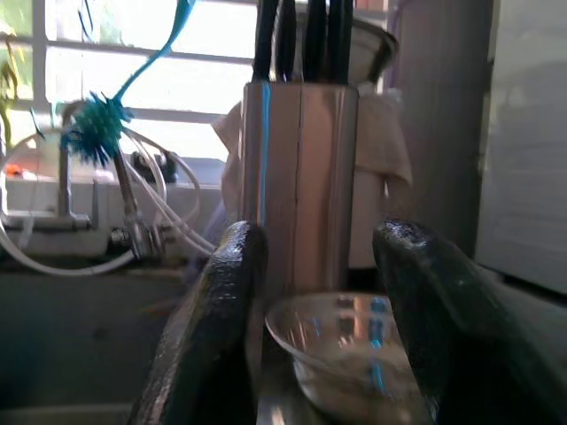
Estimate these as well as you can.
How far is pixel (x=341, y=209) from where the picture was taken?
322 mm
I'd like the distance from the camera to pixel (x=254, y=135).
321 mm
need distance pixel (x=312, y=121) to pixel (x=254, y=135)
54 mm
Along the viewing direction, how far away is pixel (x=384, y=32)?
468 mm
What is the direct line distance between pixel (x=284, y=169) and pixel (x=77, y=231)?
396 mm
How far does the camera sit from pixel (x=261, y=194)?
321 mm
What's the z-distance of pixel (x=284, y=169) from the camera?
315 mm
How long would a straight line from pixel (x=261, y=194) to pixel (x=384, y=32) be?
313 mm
